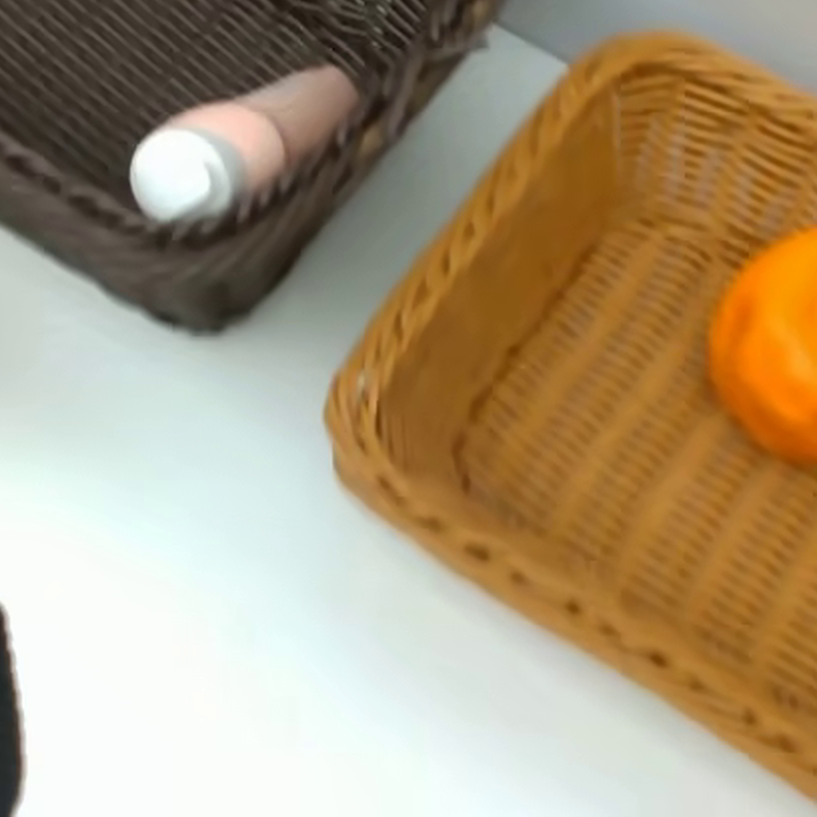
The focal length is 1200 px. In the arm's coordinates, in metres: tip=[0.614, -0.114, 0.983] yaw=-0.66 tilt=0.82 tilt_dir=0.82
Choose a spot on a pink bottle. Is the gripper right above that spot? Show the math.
Pink bottle: pixel (259, 137)
Going straight down, the gripper lands at: (351, 809)
Error right in the picture: about -0.033 m
Error up in the picture: about 0.163 m
Picture right, in the arm's axes = (cos(yaw), sin(yaw)) = (cos(-0.66), sin(-0.66)) = (0.790, -0.613)
Picture up, in the arm's axes = (-sin(yaw), cos(yaw)) = (0.613, 0.790)
Move = error right * picture right + error up * picture up = -0.033 * (0.790, -0.613) + 0.163 * (0.613, 0.790) = (0.074, 0.149) m
Goal = tip + move = (0.614, -0.114) + (0.074, 0.149) = (0.688, 0.035) m
Distance to move = sqrt(0.074^2 + 0.149^2) = 0.166 m
Lined up (within 0.02 m)? 0.166 >= 0.02, so no
